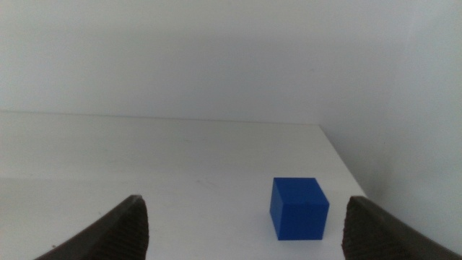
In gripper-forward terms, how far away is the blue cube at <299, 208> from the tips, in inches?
7.4
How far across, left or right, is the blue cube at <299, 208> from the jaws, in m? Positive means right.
+0.064
